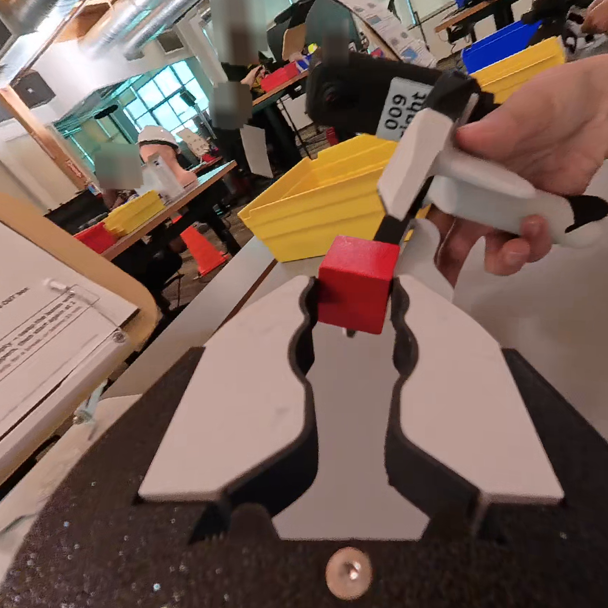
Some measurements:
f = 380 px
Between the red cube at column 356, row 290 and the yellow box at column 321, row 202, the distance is 39.7 cm.
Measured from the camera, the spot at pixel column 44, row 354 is 38.0 cm away.
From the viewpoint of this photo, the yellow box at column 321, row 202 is 50.4 cm away.
